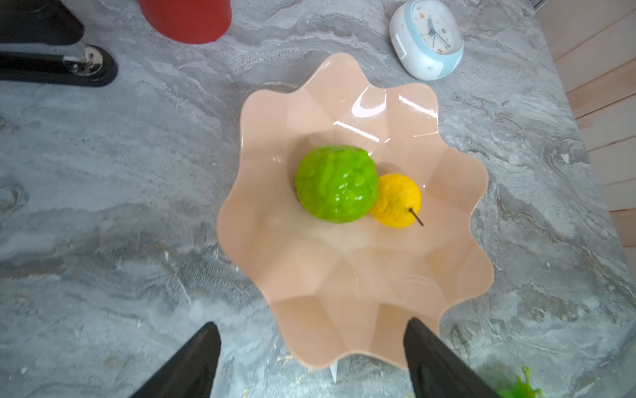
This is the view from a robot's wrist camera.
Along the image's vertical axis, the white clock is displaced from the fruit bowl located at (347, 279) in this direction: up.
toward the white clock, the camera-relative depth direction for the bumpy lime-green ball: farther
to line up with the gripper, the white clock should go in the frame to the left.
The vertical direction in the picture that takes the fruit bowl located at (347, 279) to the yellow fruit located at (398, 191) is up.
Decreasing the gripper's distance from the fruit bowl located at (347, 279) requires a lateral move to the right.
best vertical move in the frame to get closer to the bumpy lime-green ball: up
